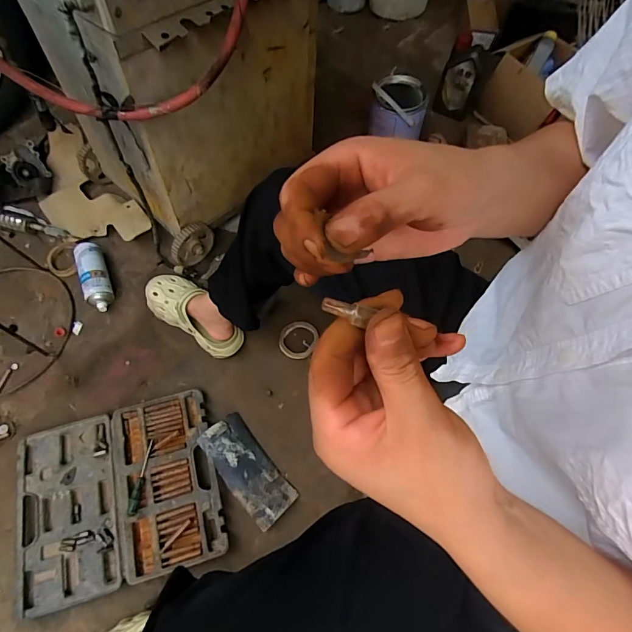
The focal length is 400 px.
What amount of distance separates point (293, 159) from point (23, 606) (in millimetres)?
1131

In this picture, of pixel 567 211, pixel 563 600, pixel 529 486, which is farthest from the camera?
pixel 529 486

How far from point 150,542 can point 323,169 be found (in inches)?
32.83

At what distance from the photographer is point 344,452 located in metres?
0.180

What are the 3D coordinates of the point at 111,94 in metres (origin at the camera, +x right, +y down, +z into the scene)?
(-0.362, -0.392, 0.713)

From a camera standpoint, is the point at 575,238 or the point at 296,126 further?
the point at 296,126

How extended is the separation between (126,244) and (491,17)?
146.4 centimetres

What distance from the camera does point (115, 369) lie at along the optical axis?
938 mm

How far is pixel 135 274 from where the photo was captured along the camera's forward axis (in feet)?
3.428

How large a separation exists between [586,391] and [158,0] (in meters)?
0.758

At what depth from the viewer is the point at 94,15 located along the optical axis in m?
0.599

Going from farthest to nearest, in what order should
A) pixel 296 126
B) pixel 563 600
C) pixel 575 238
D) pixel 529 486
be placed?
pixel 296 126
pixel 529 486
pixel 575 238
pixel 563 600

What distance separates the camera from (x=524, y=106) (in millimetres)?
1233

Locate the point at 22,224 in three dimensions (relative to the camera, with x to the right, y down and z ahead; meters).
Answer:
(-0.780, -0.244, 1.071)

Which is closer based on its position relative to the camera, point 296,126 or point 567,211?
point 567,211

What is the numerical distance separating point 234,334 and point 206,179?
0.369 m

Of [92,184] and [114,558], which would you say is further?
[92,184]

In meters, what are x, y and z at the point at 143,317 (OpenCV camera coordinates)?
(-0.428, 0.004, 1.002)

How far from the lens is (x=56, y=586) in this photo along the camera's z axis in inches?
29.50

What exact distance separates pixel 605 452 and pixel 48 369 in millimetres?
1048

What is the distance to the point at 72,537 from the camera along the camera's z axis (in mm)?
778

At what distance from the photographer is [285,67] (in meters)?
0.895

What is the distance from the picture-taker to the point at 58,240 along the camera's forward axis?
1.071m
